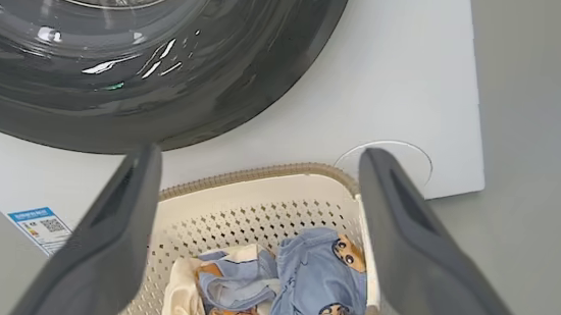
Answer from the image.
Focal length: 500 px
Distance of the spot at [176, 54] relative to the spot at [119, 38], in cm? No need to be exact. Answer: My estimate is 7cm.
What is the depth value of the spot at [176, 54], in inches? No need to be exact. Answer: Roughly 16in from the viewpoint.
